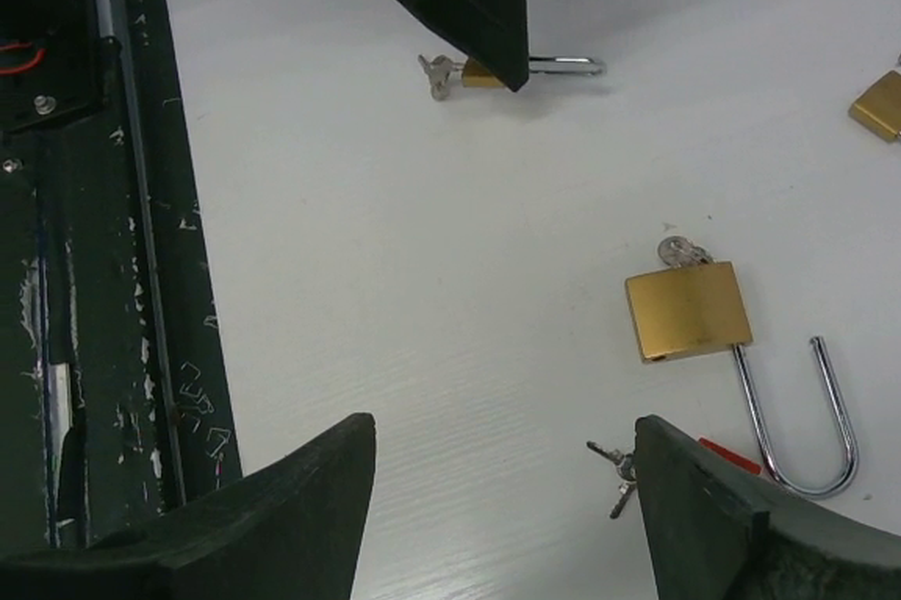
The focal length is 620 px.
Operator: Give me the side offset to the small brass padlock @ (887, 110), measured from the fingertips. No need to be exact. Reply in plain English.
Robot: Looks like 22 centimetres to the right.
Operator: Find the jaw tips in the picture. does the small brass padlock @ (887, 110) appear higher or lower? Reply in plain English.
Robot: In the picture, the small brass padlock @ (887, 110) appears higher than the jaw tips.
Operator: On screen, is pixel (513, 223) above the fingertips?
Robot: Yes.
